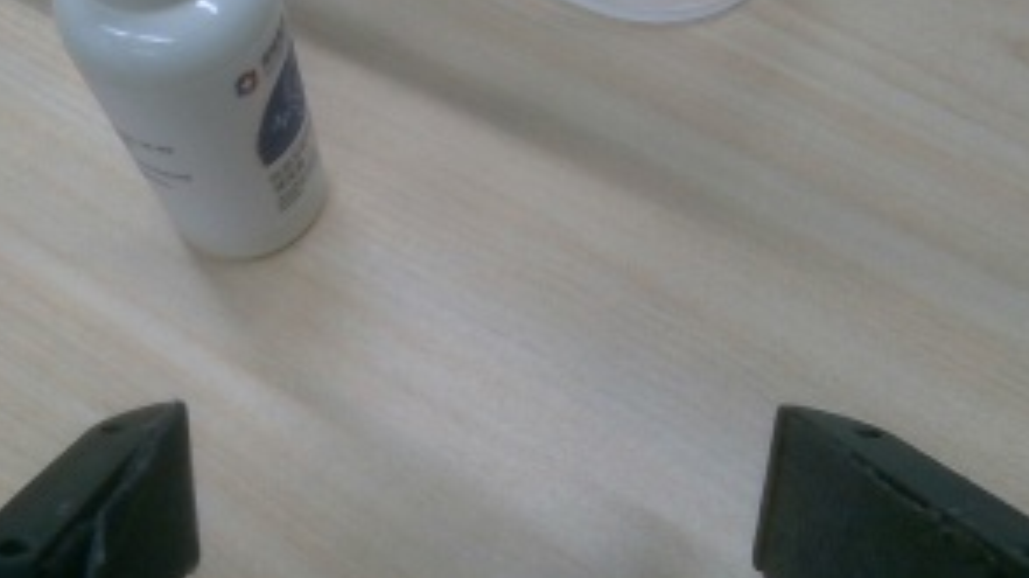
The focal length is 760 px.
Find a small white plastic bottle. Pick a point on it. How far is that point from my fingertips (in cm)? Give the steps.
Where the fingertips would meet: at (464, 450), depth ≈ 11.2 cm
Small white plastic bottle: at (176, 36), depth ≈ 9.7 cm
Forward = object depth − fingertip depth = 9.7 − 11.2 = -1.5 cm
Right of the fingertips ≈ -3.8 cm
Down from the fingertips ≈ -5.4 cm
Straight-line distance = √(forward² + right² + down²) = √((-1.5)² + (-3.8)² + (-5.4)²) = 6.8 cm
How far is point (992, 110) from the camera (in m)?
0.149
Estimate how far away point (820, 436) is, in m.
0.084
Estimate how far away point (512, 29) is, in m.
0.159
